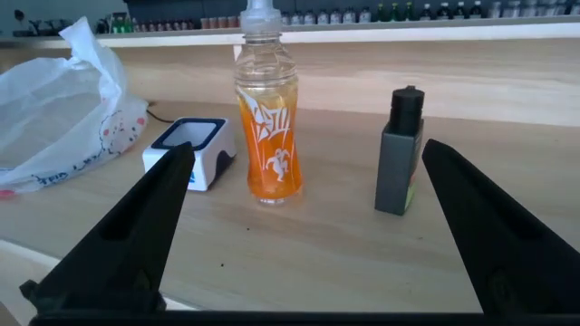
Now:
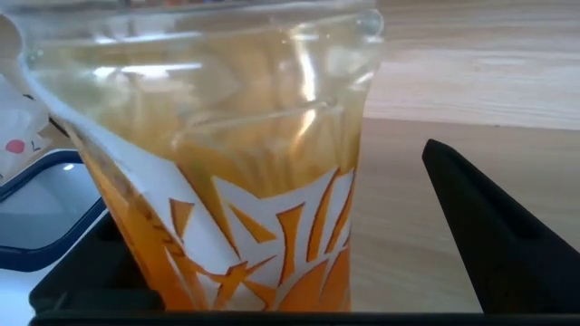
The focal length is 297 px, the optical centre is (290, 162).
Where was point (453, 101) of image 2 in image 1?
[387, 101]
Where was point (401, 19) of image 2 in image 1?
[354, 54]
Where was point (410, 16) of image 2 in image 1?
[359, 52]
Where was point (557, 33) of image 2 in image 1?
[435, 64]
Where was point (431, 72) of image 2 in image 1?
[373, 84]
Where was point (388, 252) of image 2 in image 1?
[332, 167]
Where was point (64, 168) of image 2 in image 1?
[188, 125]
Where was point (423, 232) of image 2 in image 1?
[351, 160]
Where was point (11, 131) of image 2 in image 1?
[138, 113]
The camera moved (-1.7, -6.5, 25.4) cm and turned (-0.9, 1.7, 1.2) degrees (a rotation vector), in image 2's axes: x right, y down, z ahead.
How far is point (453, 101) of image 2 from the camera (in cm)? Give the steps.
In image 1: (387, 101)
Lens distortion: small
Corrected for the turn = (387, 101) rotated by (0.9, -1.7, -1.2) degrees = (376, 95)
Parallax in x = 376 − 453 = -77 px
Pixels from centre = 376 − 290 = 86 px
Depth = (focal length × move right − pixels from centre × move ahead) ÷ parallax = (297 × (-1.7) − 86 × 25.4) ÷ (-77) = (-504.9 − 2184.4) ÷ (-77) = -2689.3 ÷ (-77) = 34.9 cm
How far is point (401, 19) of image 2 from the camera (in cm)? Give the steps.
In image 1: (354, 54)
Lens distortion: small
Corrected for the turn = (354, 54) rotated by (0.9, -1.7, -1.2) degrees = (343, 48)
Parallax in x = 343 − 401 = -58 px
Pixels from centre = 343 − 290 = 53 px
Depth = (focal length × move right − pixels from centre × move ahead) ÷ parallax = (297 × (-1.7) − 53 × 25.4) ÷ (-58) = (-504.9 − 1346.2) ÷ (-58) = -1851.1 ÷ (-58) = 31.9 cm
